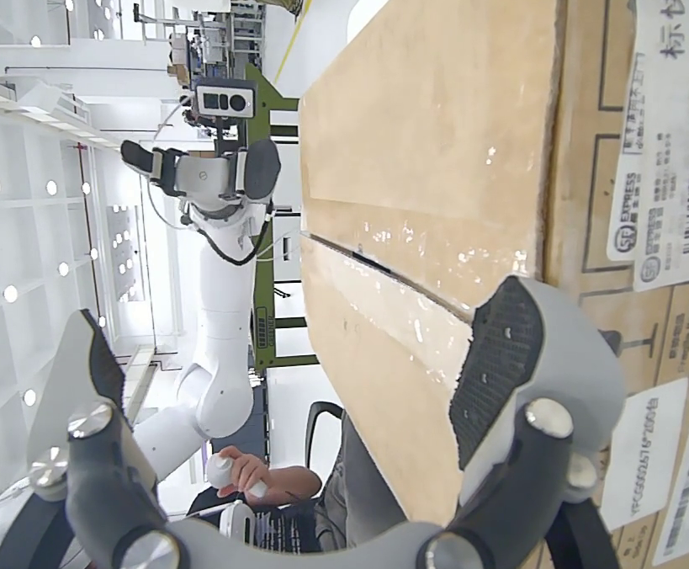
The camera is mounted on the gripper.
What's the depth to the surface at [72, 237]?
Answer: Maybe 635.8 centimetres.
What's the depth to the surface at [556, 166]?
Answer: Maybe 9.3 centimetres.
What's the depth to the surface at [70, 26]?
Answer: Maybe 570.2 centimetres.
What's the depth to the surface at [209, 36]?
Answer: Maybe 503.9 centimetres.
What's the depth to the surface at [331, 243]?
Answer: Maybe 29.8 centimetres.
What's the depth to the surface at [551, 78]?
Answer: Maybe 9.0 centimetres.
